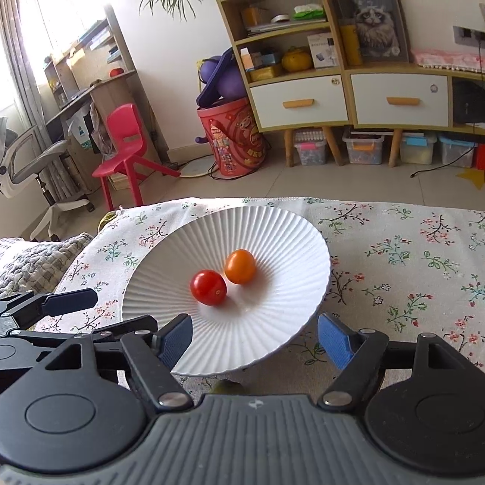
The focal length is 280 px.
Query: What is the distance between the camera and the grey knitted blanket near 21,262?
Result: ~38.7 centimeters
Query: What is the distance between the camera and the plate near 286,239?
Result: ~28.7 centimeters
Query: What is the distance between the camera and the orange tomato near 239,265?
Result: ~27.2 centimeters
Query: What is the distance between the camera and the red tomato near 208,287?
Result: ~25.9 centimeters
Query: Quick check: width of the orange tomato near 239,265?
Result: ~3.4 centimeters
